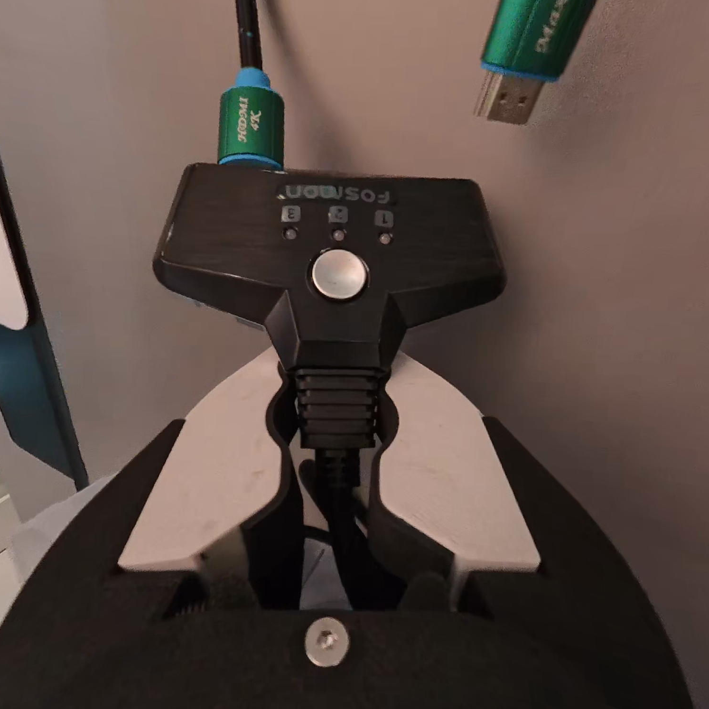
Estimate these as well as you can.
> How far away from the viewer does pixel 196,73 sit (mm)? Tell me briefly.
Depth: 160 millimetres.
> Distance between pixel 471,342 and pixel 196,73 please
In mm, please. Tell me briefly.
Straight line: 156 millimetres.
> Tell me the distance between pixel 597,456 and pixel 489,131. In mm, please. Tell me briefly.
~127 millimetres
